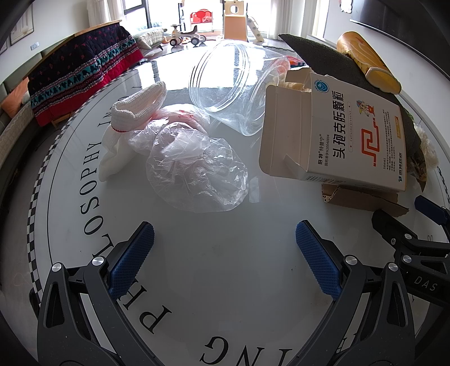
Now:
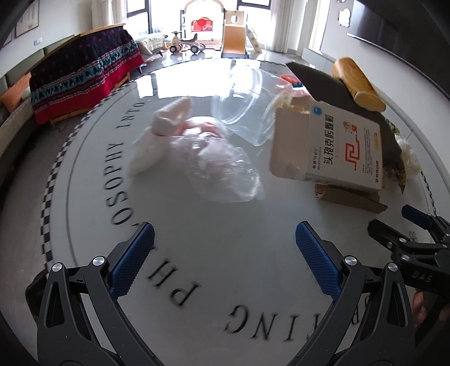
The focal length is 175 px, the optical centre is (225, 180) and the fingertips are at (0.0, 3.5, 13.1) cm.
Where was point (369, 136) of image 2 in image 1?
[389, 121]
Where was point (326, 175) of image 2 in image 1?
[336, 173]
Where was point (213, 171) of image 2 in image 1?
[180, 173]
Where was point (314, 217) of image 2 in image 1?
[318, 222]
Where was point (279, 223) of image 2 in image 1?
[272, 235]
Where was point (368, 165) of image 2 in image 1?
[389, 159]
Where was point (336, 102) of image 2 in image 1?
[344, 78]
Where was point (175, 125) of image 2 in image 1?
[137, 118]
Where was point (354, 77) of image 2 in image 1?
[364, 51]
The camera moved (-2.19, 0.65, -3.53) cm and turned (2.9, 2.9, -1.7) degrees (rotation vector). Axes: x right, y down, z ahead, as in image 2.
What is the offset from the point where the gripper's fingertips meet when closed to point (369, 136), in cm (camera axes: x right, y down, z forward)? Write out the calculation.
Same point in image 1: (389, 121)
Lens distortion: too large to triangulate
Depth ≈ 12.1 cm
Right of the camera ≈ 13.8 cm
Down from the camera ≈ -4.2 cm
Offset = (right, down, depth) − fingertips = (13.8, -4.2, 12.1) − (0.0, 3.5, 13.1) = (13.8, -7.7, -1.0) cm
Would closing now pinch that exact spot? no
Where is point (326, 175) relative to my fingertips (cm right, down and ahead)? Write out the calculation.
Same point in image 1: (336, 173)
Lens distortion: large, but it has little effect on this depth
With the camera's turn undone = (336, 173) rotated by (-2.9, -2.9, 1.7) degrees = (324, 185)
Shift in y = 185 − 175 = 10 px
Pixels from centre = 185 − 180 = 5 px
Depth = (focal length × move down − pixels from centre × move ahead) ÷ shift = (175 × 0.65 − 5 × (-3.53)) ÷ 10 = (113.75 − (-17.65)) ÷ 10 = 131.4 ÷ 10 = 13.1 cm
Right of the camera ≈ 8.5 cm
Down from the camera ≈ -0.4 cm
Offset = (right, down, depth) − fingertips = (8.5, -0.4, 13.1) − (0.0, 3.5, 13.1) = (8.5, -3.9, 0.0) cm
Would closing now pinch that exact spot? no
